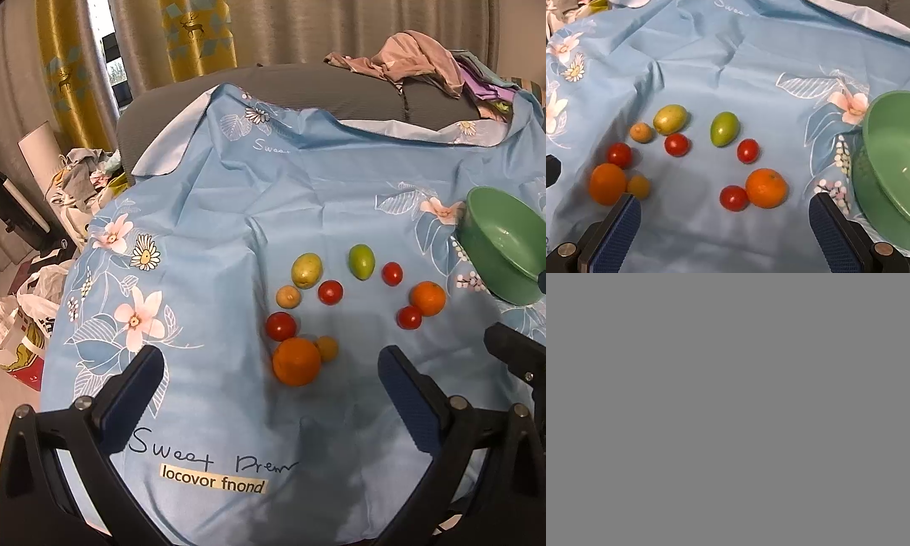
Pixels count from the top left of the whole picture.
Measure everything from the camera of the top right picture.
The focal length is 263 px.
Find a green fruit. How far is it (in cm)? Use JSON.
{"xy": [725, 129], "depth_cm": 31.1}
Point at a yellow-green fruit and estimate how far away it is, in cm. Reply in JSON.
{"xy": [670, 119], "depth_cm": 32.0}
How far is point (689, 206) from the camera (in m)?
0.268
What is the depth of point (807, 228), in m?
0.242
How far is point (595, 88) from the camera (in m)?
0.388
